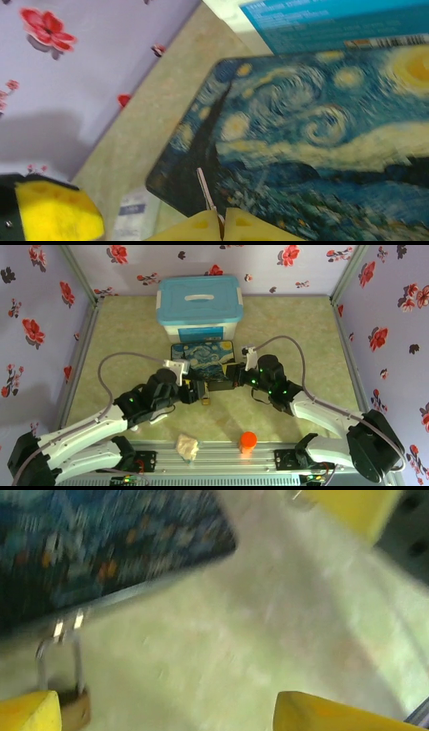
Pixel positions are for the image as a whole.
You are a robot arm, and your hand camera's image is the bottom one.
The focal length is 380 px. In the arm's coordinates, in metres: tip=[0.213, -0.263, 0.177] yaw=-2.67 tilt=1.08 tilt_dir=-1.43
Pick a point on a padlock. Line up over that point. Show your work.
Padlock: at (71, 697)
Where the gripper would land: (71, 714)
Offset right in the picture ≈ 0.018 m
Offset up in the picture ≈ 0.016 m
Picture right, in the arm's axes = (cos(yaw), sin(yaw)) = (cos(-2.67), sin(-2.67)) = (-0.891, -0.454)
Picture up, in the arm's axes = (-sin(yaw), cos(yaw)) = (0.454, -0.891)
Move = offset right * picture right + offset up * picture up = 0.018 * (-0.891, -0.454) + 0.016 * (0.454, -0.891) = (-0.009, -0.022) m
Goal = tip + move = (0.213, -0.263) + (-0.009, -0.022) = (0.204, -0.285) m
Distance to move = sqrt((-0.009)^2 + (-0.022)^2) = 0.024 m
Lined up already (within 0.02 m)? 0.024 >= 0.02, so no
